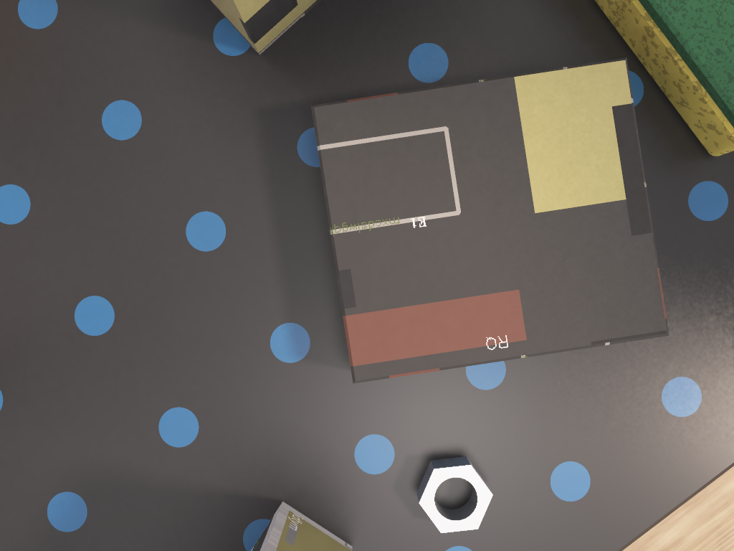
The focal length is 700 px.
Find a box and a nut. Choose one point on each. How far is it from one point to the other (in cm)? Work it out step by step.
Box: at (489, 220), depth ≈ 19.2 cm
Nut: at (461, 514), depth ≈ 21.2 cm
Difference in the image plane ≈ 8.8 cm
Depth difference = 21.2 − 19.2 = 2.0 cm
Total distance = √(difference in the image plane² + depth difference²) = √(8.8² + 2.0²) = 9.0 cm
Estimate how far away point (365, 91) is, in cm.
21.9
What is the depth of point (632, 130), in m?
0.19
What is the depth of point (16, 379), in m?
0.22
